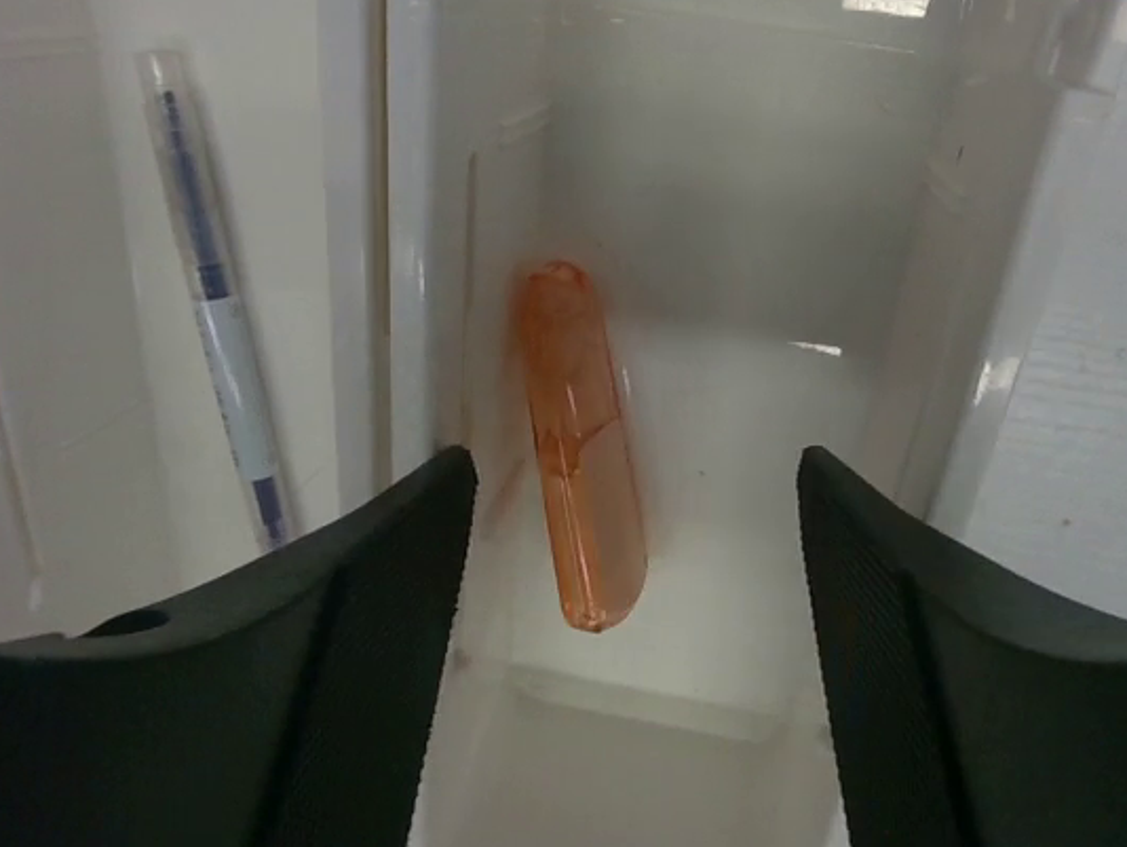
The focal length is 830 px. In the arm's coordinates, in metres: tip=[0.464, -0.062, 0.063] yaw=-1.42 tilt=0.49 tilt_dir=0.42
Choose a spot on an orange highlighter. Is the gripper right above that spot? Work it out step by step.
Orange highlighter: at (577, 446)
Going straight down, the gripper lands at: (665, 392)
Gap right in the image ≈ -0.017 m
Gap up in the image ≈ -0.006 m
Image right, in the arm's axes = (cos(yaw), sin(yaw)) = (cos(-1.42), sin(-1.42)) = (0.150, -0.989)
Image up, in the arm's axes = (-sin(yaw), cos(yaw)) = (0.989, 0.150)
Move = gap right * image right + gap up * image up = -0.017 * (0.150, -0.989) + (-0.006) * (0.989, 0.150) = (-0.008, 0.016) m
Goal = tip + move = (0.464, -0.062) + (-0.008, 0.016) = (0.456, -0.046) m
Length of the move = sqrt((-0.008)^2 + 0.016^2) = 0.018 m
Lined up (within 0.02 m)? 0.018 < 0.02, so yes
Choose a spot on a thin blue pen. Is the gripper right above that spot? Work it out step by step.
Thin blue pen: at (214, 353)
Going straight down, the gripper lands at: (665, 392)
Gap right in the image ≈ -0.114 m
Gap up in the image ≈ 0.003 m
Image right, in the arm's axes = (cos(yaw), sin(yaw)) = (cos(-1.42), sin(-1.42)) = (0.150, -0.989)
Image up, in the arm's axes = (-sin(yaw), cos(yaw)) = (0.989, 0.150)
Move = gap right * image right + gap up * image up = -0.114 * (0.150, -0.989) + 0.003 * (0.989, 0.150) = (-0.014, 0.113) m
Goal = tip + move = (0.464, -0.062) + (-0.014, 0.113) = (0.450, 0.051) m
Length of the move = sqrt((-0.014)^2 + 0.113^2) = 0.114 m
Lined up (within 0.02 m)? 0.114 >= 0.02, so no
